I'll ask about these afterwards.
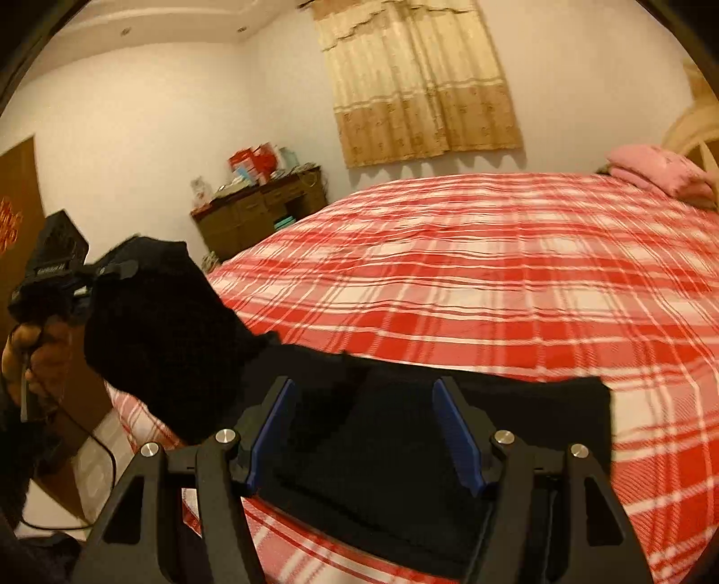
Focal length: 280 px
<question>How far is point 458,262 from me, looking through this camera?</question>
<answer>about 14.9 inches</answer>
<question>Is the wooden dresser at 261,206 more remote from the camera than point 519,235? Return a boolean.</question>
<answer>true</answer>
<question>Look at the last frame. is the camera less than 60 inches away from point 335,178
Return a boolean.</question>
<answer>false</answer>
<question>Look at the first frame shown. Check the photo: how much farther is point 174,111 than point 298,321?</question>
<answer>about 45.1 inches</answer>
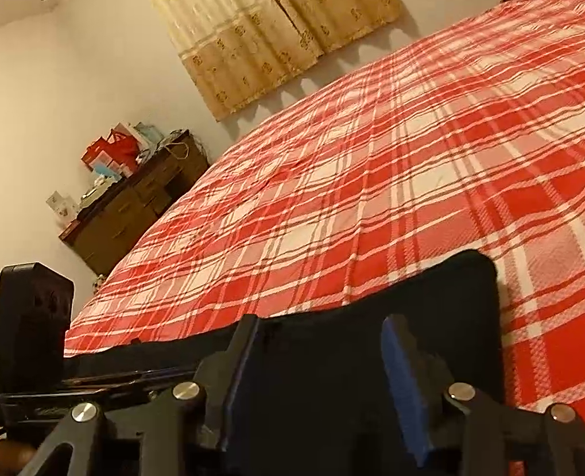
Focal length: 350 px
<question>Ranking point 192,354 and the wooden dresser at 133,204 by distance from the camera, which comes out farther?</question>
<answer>the wooden dresser at 133,204</answer>
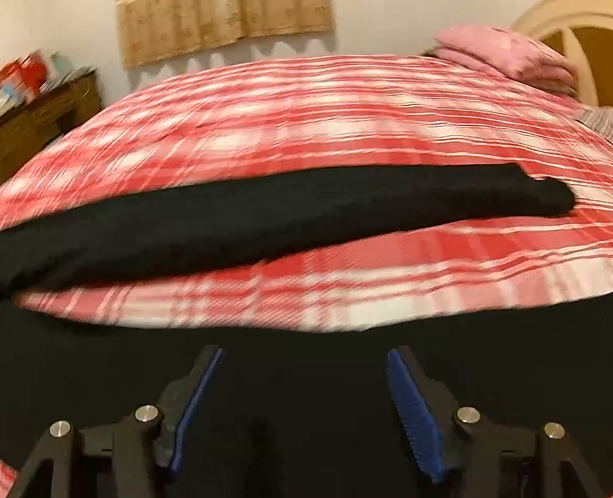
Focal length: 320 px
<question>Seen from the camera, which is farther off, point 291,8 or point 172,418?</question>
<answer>point 291,8</answer>
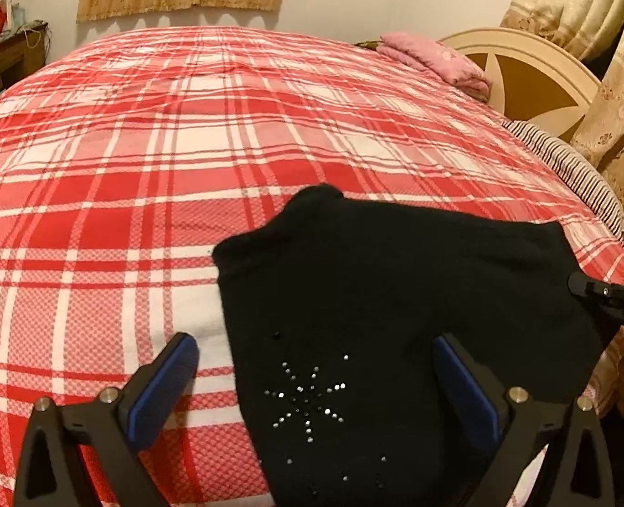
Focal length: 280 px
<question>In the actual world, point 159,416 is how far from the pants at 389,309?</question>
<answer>about 4.3 inches</answer>
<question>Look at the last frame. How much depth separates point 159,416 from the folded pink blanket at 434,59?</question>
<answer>about 34.8 inches</answer>
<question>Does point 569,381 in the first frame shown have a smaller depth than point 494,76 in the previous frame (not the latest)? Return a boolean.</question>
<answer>true</answer>
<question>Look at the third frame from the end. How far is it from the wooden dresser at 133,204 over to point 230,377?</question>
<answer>about 85.5 inches</answer>
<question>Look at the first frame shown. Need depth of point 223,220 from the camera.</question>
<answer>about 69.6 inches</answer>
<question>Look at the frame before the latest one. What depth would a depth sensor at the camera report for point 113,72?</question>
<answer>about 72.6 inches</answer>
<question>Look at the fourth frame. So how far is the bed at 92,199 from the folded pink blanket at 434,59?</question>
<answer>about 53.5 inches</answer>
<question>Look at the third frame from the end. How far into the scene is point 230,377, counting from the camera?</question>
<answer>about 3.4 inches</answer>
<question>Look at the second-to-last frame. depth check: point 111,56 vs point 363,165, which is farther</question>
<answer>point 111,56</answer>
